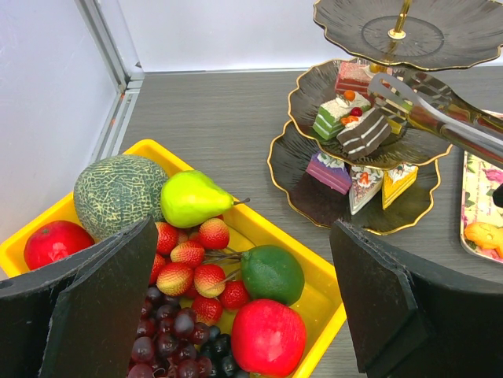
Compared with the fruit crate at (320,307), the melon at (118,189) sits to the left in the photo.
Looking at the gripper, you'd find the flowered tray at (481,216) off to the right in this shot.
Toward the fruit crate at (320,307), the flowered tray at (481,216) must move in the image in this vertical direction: down.
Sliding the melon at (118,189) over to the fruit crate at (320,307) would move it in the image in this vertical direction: down.
